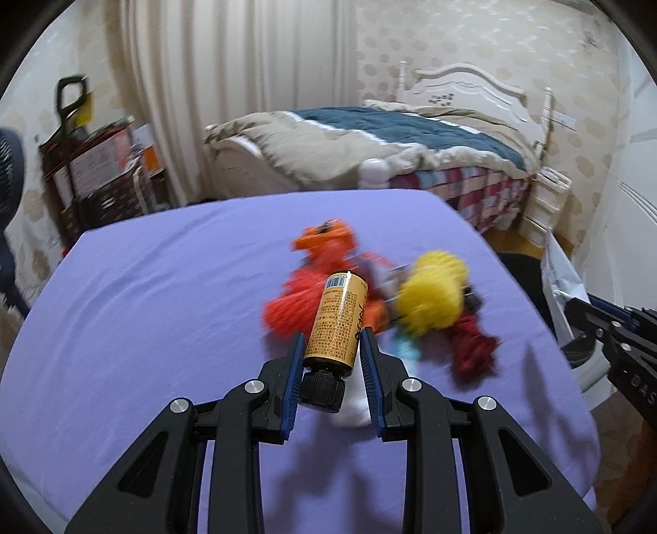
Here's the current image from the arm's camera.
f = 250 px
The estimated depth of the surface at (151, 288) from the camera is 24.6 cm.
The surface at (413, 146) has a depth from the camera of 53.3 cm.
The photo places the surface at (148, 359) at a depth of 17.7 cm.
The surface at (419, 229) sits 33.1 cm from the camera.
The camera sees the surface at (172, 154) at a depth of 141.8 cm.
The distance of the surface at (413, 146) from the surface at (214, 100) is about 167.5 cm.
The distance between the lens and the surface at (214, 100) is 137.4 cm.
